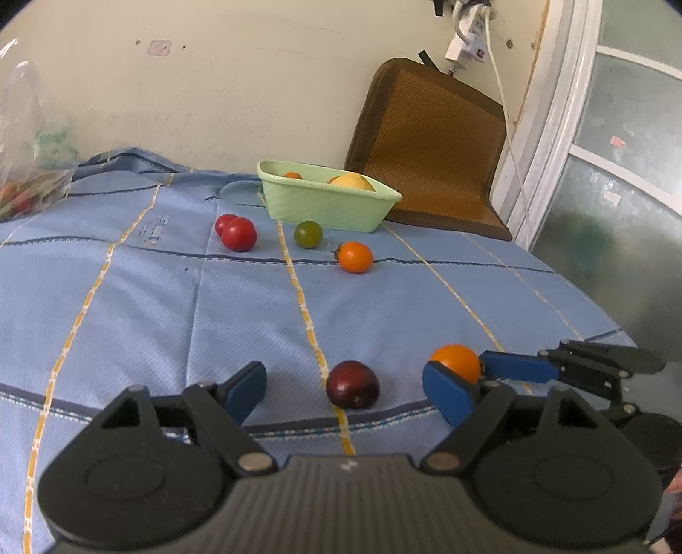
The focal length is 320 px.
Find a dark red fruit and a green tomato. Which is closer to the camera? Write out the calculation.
Dark red fruit: pixel (351, 382), depth ≈ 14.9 cm
Green tomato: pixel (306, 233), depth ≈ 28.9 cm
Depths: 14.9 < 28.9
Closer: dark red fruit
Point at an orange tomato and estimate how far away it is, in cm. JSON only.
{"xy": [458, 358], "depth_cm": 17.5}
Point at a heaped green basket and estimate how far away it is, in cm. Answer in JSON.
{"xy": [294, 200], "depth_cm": 32.5}
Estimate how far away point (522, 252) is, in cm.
50.8
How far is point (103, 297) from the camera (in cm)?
16.5
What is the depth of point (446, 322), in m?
0.248
